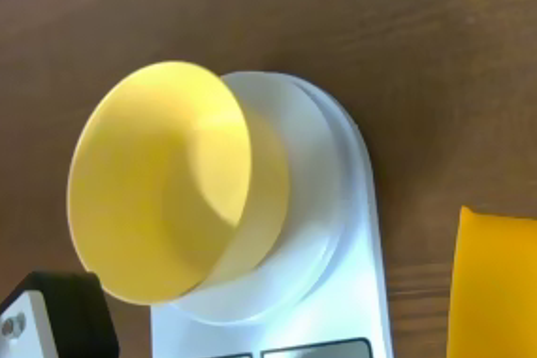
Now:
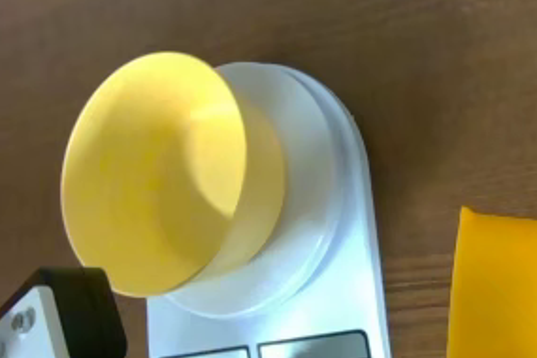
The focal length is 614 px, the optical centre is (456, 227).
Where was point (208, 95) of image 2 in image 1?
[213, 104]
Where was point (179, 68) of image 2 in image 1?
[185, 78]
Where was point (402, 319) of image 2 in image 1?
[406, 327]
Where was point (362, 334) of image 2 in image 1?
[366, 342]
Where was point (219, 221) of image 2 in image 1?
[224, 230]
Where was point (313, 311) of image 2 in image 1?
[317, 319]
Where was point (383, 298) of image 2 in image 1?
[386, 306]
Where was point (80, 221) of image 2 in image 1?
[84, 228]
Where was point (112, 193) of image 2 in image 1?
[117, 200]
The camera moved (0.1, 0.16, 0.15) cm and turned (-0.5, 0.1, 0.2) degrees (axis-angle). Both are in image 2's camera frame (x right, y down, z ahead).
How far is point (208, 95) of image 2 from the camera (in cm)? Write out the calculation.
In image 1: (213, 104)
Lens distortion: small
With the camera's turn undone = (213, 104) rotated by (0.5, -0.1, -0.2) degrees = (211, 99)
Parallax in y = 99 − 95 = 4 px, too small to triangulate
Depth ≈ 32.0 cm
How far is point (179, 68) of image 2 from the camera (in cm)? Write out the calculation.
In image 1: (185, 78)
Lens distortion: small
With the camera's turn undone = (185, 78) rotated by (0.5, -0.1, -0.2) degrees = (183, 73)
Parallax in y = 73 − 68 = 5 px, too small to triangulate
Depth ≈ 30.0 cm
